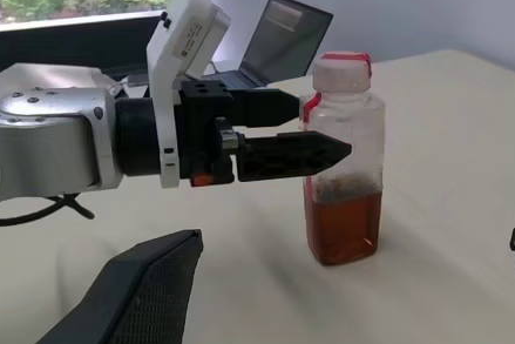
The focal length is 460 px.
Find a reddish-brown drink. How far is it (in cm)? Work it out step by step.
Pixel: (345, 227)
Endpoints: (343, 52), (343, 263)
Size in pixels = 263 - 52 = 211 px
Physical size: about 15.1 cm
Depth = focal length * physical size / size in pixels = 460 * 15.1 / 211 = 32.9 cm
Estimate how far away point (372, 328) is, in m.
0.303
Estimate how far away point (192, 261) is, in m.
0.096
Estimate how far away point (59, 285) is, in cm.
34.3
